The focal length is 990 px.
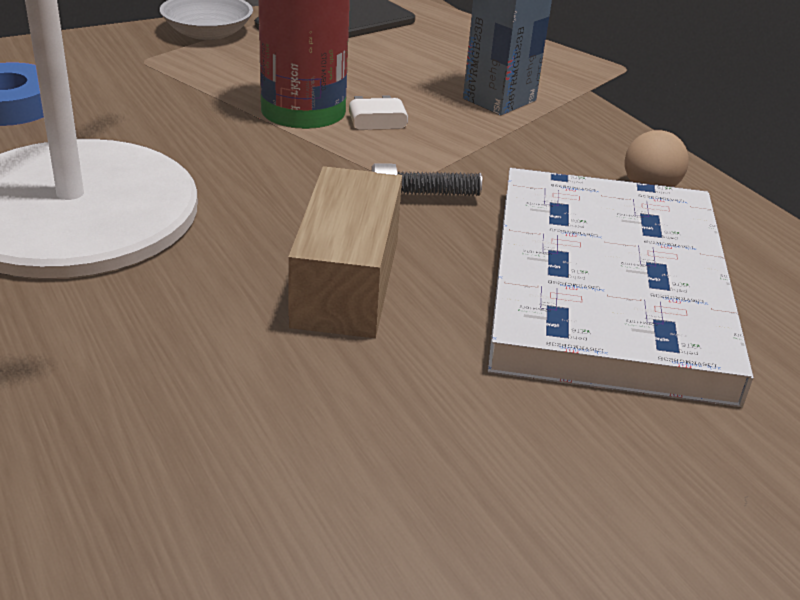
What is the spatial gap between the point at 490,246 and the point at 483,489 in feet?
0.682

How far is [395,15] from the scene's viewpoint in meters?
0.920

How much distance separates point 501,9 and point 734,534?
44.2cm

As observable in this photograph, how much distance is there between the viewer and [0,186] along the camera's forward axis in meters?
0.613

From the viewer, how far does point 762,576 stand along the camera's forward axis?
1.373ft

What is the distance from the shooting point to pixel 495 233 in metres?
0.631

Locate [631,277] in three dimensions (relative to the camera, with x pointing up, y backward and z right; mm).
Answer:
(13, -561, 132)

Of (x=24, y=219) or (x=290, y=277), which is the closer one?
(x=290, y=277)

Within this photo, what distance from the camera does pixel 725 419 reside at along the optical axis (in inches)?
19.63

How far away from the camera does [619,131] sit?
0.766 m

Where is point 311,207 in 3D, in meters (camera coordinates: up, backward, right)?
(0.052, -0.552, -0.050)

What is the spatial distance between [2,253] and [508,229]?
0.959ft

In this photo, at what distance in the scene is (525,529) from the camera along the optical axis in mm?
431

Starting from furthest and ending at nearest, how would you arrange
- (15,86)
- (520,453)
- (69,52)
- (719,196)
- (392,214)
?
(69,52), (15,86), (719,196), (392,214), (520,453)

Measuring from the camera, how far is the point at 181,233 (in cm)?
60.0

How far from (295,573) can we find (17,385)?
18.1 centimetres

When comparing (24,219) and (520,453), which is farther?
(24,219)
